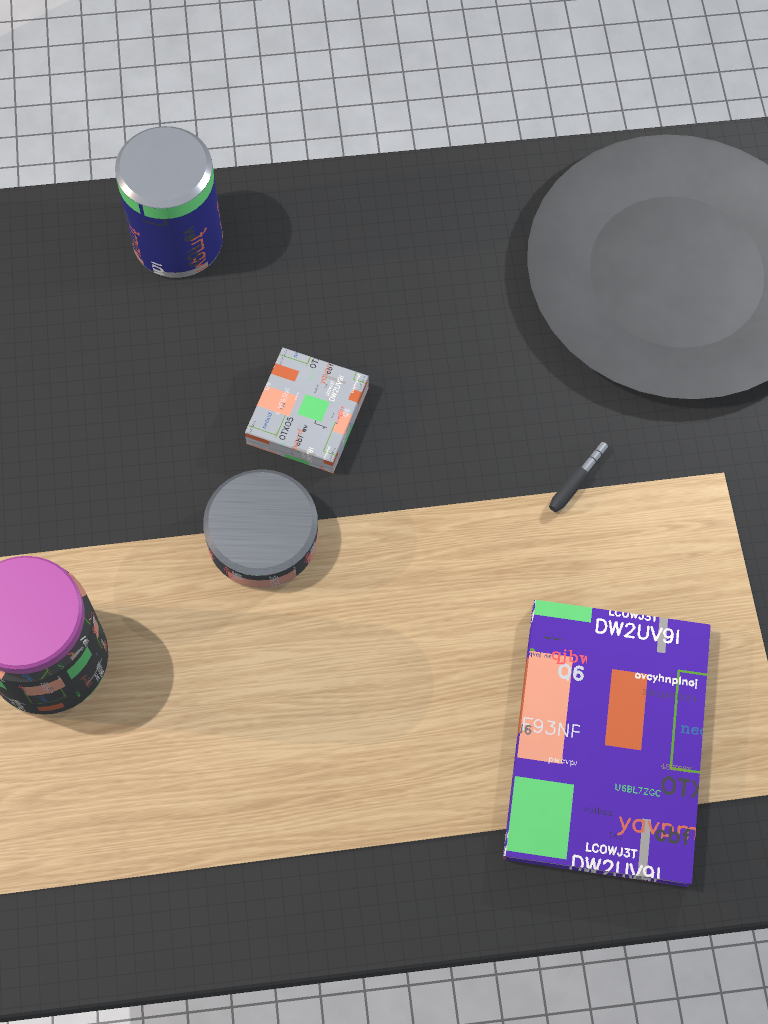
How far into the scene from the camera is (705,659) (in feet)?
3.898

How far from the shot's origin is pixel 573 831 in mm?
1139

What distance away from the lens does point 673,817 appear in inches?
45.01

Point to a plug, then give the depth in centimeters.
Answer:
(575,480), 124.4 centimeters

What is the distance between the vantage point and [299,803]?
1.158 meters

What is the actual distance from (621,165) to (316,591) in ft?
1.474

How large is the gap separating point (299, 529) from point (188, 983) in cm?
33.0

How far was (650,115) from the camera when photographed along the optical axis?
2114 millimetres

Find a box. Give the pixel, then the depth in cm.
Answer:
(307, 410), 125.4 cm

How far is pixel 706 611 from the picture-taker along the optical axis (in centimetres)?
121.7

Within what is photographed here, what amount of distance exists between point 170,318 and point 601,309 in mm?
348

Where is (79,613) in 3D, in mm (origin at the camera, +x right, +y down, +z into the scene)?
(-206, 69, 1097)

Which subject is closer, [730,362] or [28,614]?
[28,614]

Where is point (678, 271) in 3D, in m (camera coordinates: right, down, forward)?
(0.241, -0.196, 1.327)

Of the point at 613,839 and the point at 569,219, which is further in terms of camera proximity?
the point at 569,219

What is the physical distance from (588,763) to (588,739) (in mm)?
18

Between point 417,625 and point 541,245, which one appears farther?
point 541,245

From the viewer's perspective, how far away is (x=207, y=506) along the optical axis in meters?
1.210

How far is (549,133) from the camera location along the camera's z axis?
82.71 inches
